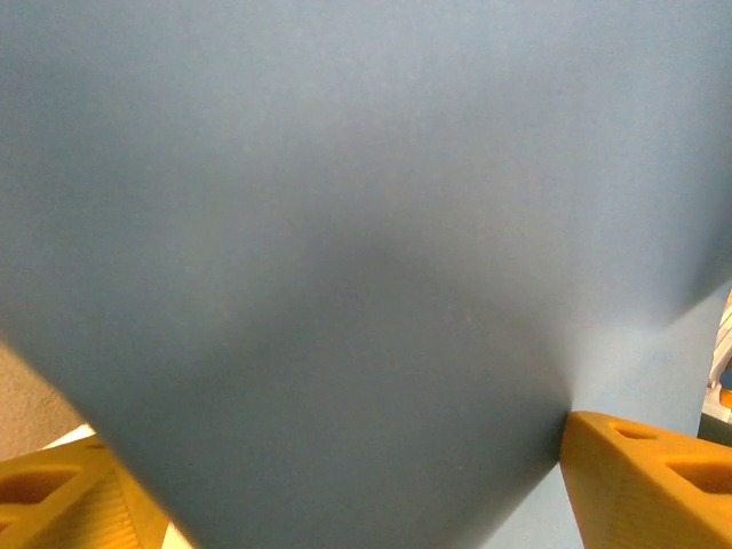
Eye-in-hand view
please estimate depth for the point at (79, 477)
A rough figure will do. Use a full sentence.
As far as I can tell, the point at (79, 477) is 69 mm from the camera.
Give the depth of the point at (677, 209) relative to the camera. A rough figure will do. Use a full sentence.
Measured from the camera, the point at (677, 209) is 102 mm away.
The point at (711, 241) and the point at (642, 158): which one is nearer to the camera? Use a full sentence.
Weighing the point at (711, 241) against the point at (642, 158) for camera distance, the nearer is the point at (642, 158).
